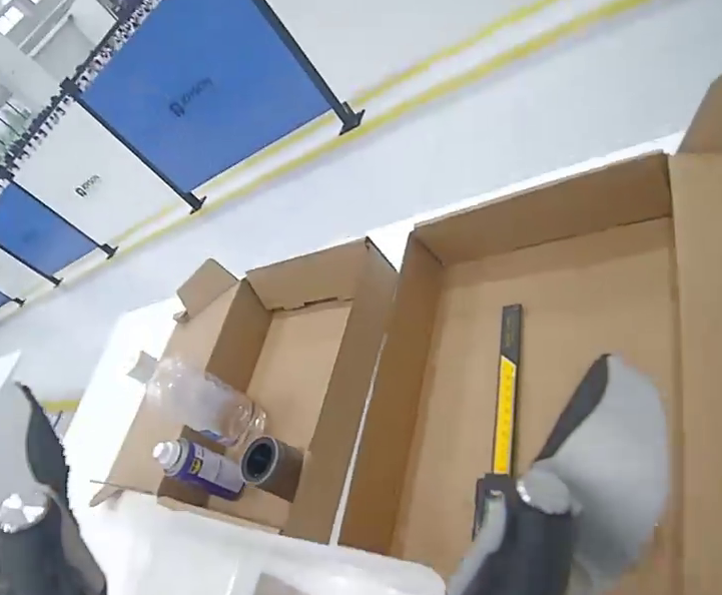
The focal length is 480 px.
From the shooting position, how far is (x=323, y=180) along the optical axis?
2.543 m

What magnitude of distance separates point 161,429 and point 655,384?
55.9cm

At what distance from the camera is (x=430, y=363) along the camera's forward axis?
47.6 cm

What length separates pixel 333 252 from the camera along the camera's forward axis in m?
0.558

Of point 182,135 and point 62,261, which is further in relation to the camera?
point 62,261

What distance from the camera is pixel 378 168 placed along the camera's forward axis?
2295 millimetres

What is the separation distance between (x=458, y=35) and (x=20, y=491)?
264.1 centimetres

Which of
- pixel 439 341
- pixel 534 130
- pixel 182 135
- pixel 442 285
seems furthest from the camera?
pixel 182 135

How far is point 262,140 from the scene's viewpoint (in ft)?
10.016

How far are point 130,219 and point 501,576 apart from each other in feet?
14.778

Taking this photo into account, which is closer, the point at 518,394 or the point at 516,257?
the point at 518,394

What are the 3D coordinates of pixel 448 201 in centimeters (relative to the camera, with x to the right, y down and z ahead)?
(31.6, -34.5, 188.9)

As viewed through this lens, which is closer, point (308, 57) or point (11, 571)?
point (11, 571)

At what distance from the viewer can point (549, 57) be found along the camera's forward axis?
202.4 cm

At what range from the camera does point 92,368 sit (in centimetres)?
310.5

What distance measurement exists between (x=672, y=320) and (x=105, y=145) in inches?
148.48

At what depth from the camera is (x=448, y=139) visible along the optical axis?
210.1cm

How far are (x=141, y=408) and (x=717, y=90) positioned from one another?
789mm

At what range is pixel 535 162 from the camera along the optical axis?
68.71 inches

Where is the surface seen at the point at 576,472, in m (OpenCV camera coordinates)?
(0.038, 0.031, 0.087)

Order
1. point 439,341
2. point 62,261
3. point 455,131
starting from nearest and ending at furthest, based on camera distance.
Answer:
point 439,341, point 455,131, point 62,261

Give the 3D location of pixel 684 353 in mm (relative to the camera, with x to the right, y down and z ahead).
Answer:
(185, 33, 296)

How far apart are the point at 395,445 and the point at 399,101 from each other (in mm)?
2369
